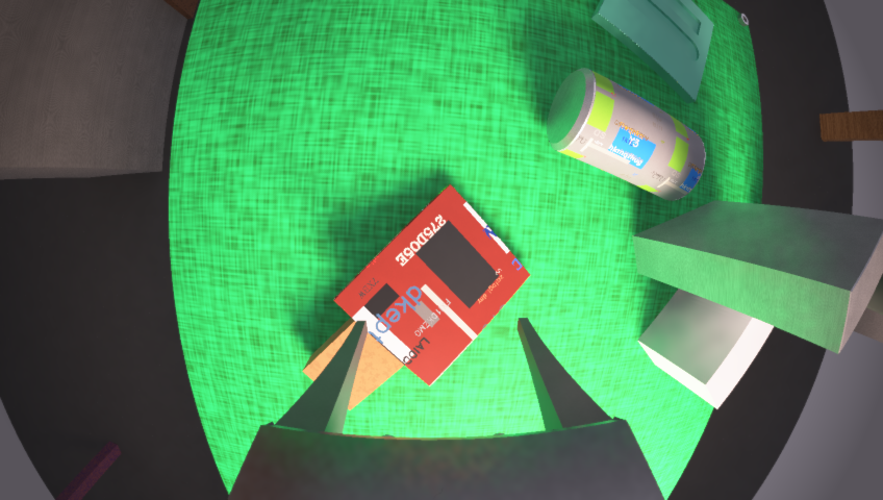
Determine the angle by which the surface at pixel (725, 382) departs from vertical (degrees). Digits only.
90
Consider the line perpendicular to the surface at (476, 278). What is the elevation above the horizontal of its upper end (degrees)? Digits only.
76
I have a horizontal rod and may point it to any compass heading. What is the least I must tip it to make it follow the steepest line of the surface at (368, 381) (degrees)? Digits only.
0
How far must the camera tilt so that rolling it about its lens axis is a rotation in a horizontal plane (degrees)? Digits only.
11
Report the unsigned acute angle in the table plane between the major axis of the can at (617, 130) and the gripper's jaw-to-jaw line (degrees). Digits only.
17
